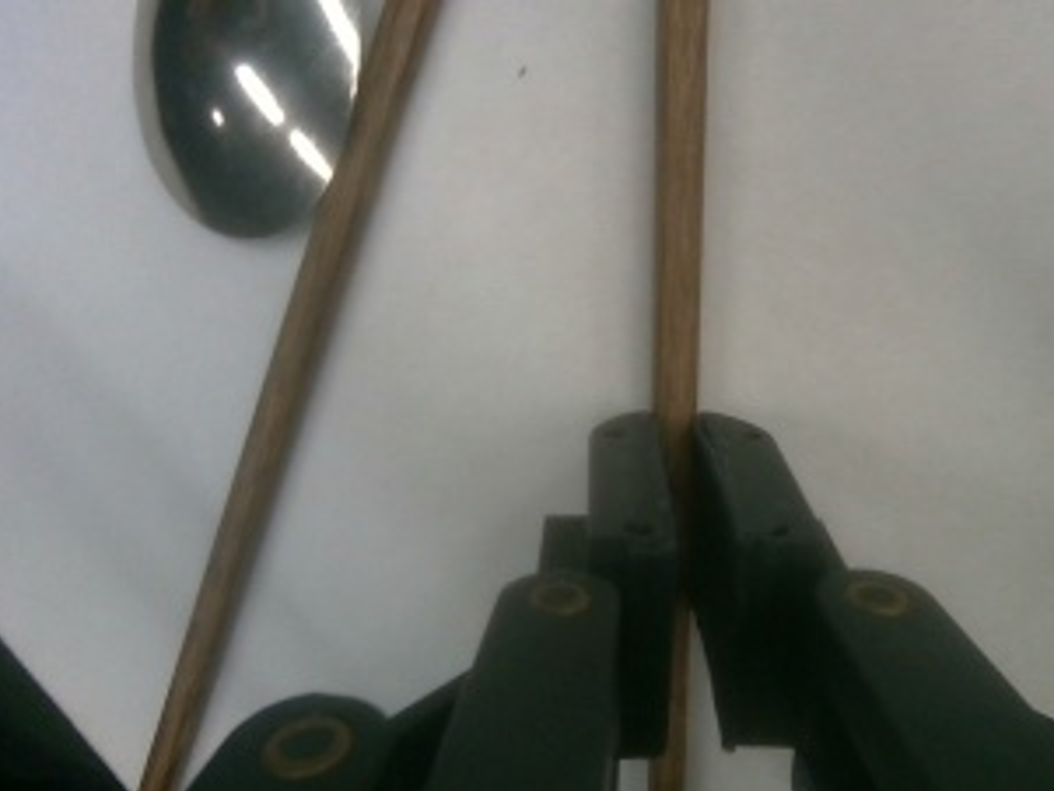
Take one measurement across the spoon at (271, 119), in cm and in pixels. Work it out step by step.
Physical span ≈ 3.0 cm
Endpoints: (145, 119), (344, 119)
Span in the image = 344 - 145 = 199 px
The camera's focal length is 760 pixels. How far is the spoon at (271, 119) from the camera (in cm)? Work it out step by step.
Distance = focal length · physical span / span in the image = 760 · 3.0 / 199 = 11.5 cm
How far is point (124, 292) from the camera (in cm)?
11.5
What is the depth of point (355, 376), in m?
0.114
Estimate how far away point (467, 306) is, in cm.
11.2
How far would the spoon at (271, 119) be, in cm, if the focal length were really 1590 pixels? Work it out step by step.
Distance = focal length · physical span / span in the image = 1590 · 3.0 / 199 = 24.0 cm
